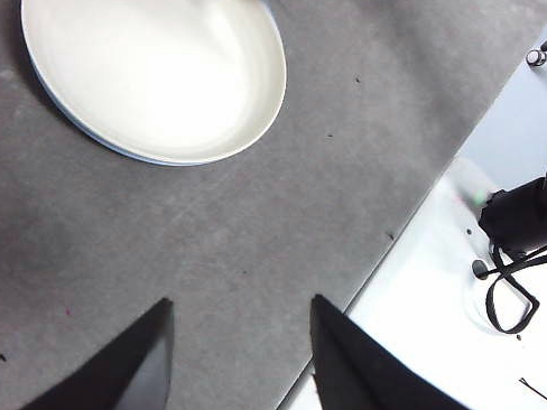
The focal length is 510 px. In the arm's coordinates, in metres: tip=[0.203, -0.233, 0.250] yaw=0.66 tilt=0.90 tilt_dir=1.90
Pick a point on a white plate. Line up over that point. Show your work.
White plate: at (164, 65)
Spot straight below the gripper: (105, 397)
Error right in the picture ≈ 0.014 m
Error up in the picture ≈ 0.249 m
Picture right, in the arm's axes = (cos(yaw), sin(yaw)) = (cos(0.66), sin(0.66)) = (0.790, 0.613)
Picture up, in the arm's axes = (-sin(yaw), cos(yaw)) = (-0.613, 0.790)
Move = error right × picture right + error up × picture up = 0.014 × (0.790, 0.613) + 0.249 × (-0.613, 0.790) = (-0.142, 0.205) m
Target = tip + move = (0.203, -0.233) + (-0.142, 0.205) = (0.061, -0.028) m
Distance to move = √((-0.142)² + 0.205²) = 0.249 m
Already lined up (within 0.02 m)? 0.249 ≥ 0.02, so no
